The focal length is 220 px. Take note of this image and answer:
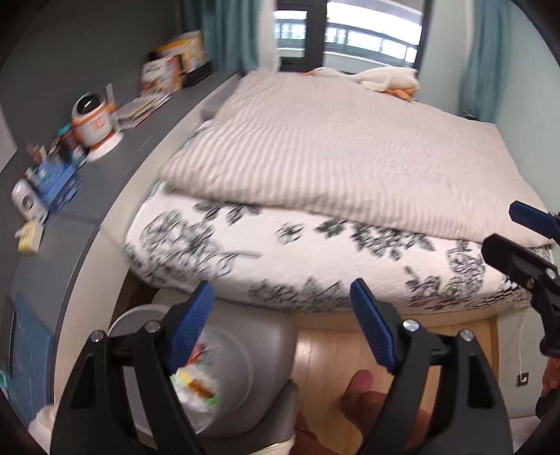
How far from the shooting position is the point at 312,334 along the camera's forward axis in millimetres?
928

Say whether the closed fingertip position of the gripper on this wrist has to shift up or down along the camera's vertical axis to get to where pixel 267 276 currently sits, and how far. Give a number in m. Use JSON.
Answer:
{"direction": "down", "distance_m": 0.069}

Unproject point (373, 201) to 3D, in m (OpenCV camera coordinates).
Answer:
(0.225, -0.064, 0.490)

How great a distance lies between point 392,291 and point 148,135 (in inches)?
35.09

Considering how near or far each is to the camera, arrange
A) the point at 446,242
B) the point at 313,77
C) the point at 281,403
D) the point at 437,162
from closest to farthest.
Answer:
1. the point at 281,403
2. the point at 446,242
3. the point at 437,162
4. the point at 313,77

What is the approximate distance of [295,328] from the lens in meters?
0.555

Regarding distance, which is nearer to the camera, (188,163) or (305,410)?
(188,163)

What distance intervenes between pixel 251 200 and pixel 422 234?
1.495 feet

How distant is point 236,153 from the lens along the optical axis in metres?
0.540

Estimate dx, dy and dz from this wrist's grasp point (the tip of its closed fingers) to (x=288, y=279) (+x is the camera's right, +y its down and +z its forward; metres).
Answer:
(0.015, 0.075, 0.314)

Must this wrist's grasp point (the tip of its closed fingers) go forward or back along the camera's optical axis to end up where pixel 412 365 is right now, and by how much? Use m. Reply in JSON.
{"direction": "back", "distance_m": 0.077}

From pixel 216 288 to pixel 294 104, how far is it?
0.801 meters

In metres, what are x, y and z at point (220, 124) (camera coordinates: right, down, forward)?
(-0.220, -0.373, 0.691)

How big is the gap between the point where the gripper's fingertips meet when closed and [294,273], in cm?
32.2

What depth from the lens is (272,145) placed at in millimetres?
587

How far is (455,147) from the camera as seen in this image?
0.767 metres

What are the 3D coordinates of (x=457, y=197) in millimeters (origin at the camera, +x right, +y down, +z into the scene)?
(566, -95, 513)

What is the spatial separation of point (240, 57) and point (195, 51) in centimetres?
30.4

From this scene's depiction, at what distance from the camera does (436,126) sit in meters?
0.868

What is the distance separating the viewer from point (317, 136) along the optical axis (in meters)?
0.671

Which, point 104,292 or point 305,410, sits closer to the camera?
point 104,292

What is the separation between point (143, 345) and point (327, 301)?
457 millimetres

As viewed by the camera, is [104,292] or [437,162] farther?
[437,162]

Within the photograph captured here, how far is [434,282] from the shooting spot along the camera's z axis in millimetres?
420

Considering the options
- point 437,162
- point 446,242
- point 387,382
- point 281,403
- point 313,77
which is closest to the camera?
point 281,403

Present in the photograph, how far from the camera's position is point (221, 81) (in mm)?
963

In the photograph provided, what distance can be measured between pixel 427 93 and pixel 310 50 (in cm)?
96.2
